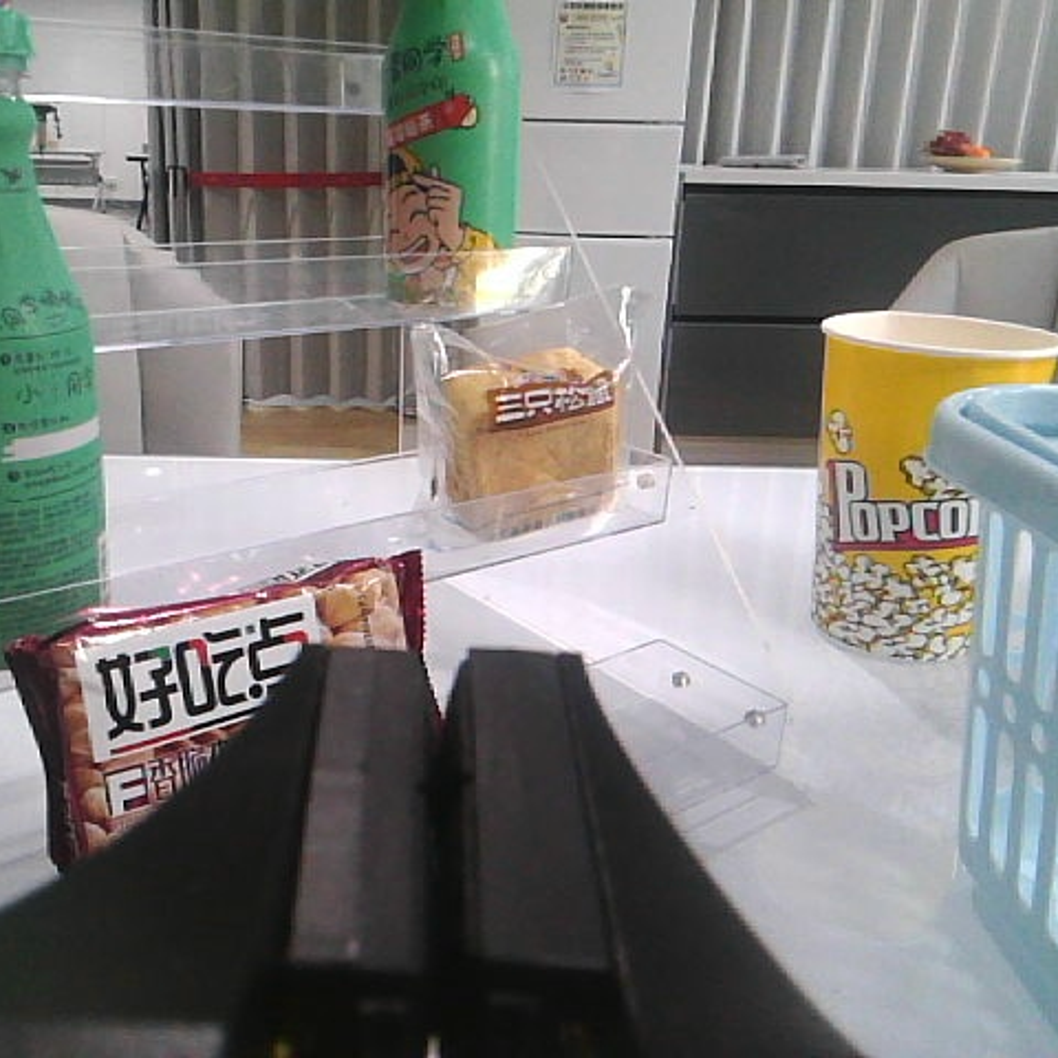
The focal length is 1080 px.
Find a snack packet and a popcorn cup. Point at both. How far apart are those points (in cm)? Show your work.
Snack packet: pixel (135, 695), depth ≈ 32.9 cm
Popcorn cup: pixel (898, 530), depth ≈ 57.8 cm
Gap across the image ≈ 33.7 cm
Depth gap = 57.8 − 32.9 = 24.9 cm
Straight-line distance = √(gap across the image² + depth gap²) = √(33.7² + 24.9²) = 41.9 cm
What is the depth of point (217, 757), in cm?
8.9
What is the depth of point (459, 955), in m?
0.070
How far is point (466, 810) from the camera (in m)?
0.084
